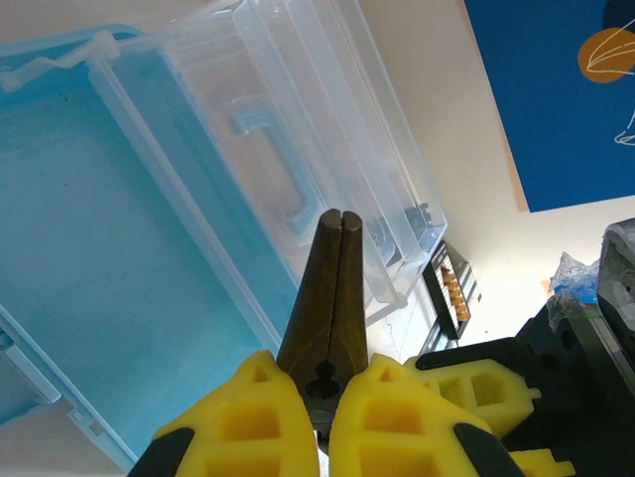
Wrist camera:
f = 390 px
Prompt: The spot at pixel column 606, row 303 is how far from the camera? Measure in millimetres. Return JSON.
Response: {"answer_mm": 128}

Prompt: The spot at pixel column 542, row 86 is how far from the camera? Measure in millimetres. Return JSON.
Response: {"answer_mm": 517}

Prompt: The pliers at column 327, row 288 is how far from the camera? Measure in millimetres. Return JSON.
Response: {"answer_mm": 78}

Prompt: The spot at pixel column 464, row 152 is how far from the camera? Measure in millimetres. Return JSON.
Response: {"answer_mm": 614}

